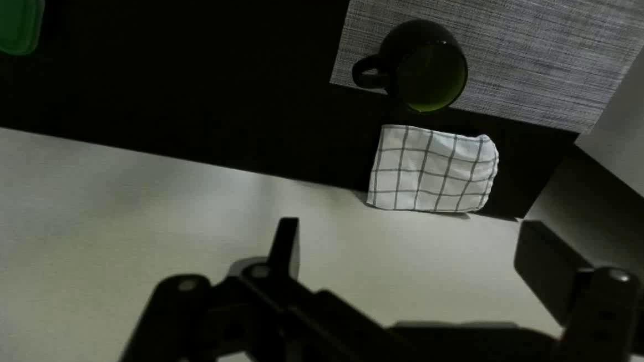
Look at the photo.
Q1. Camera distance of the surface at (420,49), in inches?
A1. 18.5 inches.

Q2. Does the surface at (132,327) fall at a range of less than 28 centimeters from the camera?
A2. No.

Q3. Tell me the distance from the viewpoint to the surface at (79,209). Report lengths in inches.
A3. 19.2 inches.

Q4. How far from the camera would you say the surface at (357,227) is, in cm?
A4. 61.3 centimeters.

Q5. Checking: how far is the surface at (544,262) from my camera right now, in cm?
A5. 13.8 centimeters.

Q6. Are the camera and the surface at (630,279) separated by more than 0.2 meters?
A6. No.

